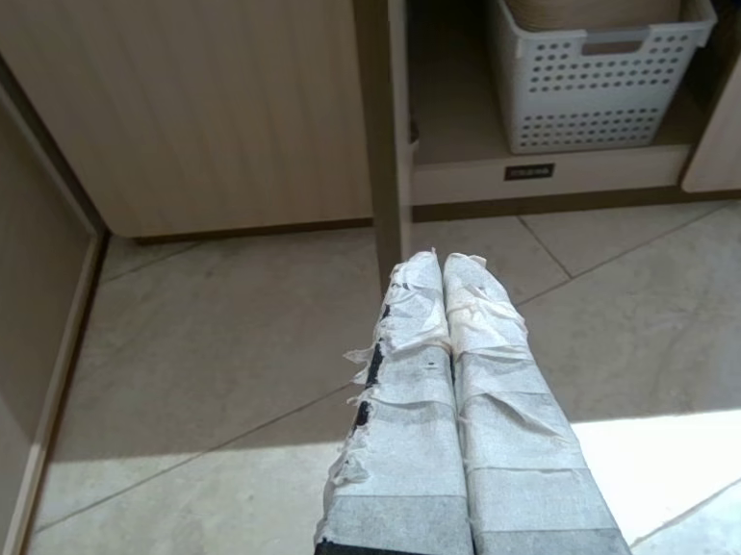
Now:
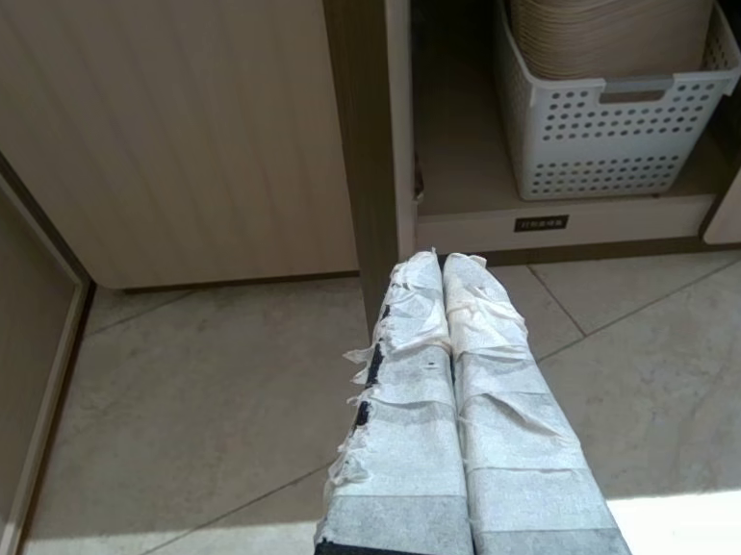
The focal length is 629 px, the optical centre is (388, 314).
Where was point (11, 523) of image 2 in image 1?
[36, 444]
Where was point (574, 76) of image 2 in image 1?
[558, 28]
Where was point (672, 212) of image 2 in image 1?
[651, 160]
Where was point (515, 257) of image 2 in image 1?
[505, 207]
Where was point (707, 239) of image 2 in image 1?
[685, 187]
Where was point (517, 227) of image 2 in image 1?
[507, 175]
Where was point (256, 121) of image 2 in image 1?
[262, 66]
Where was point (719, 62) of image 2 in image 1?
[693, 16]
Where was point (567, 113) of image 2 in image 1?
[551, 65]
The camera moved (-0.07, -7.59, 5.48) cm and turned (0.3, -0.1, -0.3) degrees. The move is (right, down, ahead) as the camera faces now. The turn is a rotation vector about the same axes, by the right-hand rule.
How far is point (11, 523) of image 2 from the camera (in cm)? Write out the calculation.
In image 1: (36, 444)
Lens distortion: small
Corrected for the turn = (36, 444) rotated by (-0.3, 0.1, 0.3) degrees = (36, 445)
Disparity in y = 445 - 523 = -78 px
Pixels from centre = 445 - 314 = 131 px
Depth = (focal length * move down - pixels from centre * move ahead) / disparity = (629 * (-7.59) - 131 * 5.48) / (-78) = (-4774.11 - 717.88) / (-78) = -5491.99 / (-78) = 70.4 cm
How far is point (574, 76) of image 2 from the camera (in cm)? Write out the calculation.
In image 1: (558, 28)
Lens distortion: small
Corrected for the turn = (558, 28) rotated by (-0.3, 0.1, 0.3) degrees = (560, 33)
Disparity in y = 33 - 76 = -43 px
Pixels from centre = 33 - 314 = -281 px
Depth = (focal length * move down - pixels from centre * move ahead) / disparity = (629 * (-7.59) - (-281) * 5.48) / (-43) = (-4774.11 - (-1539.88)) / (-43) = -3234.23 / (-43) = 75.2 cm
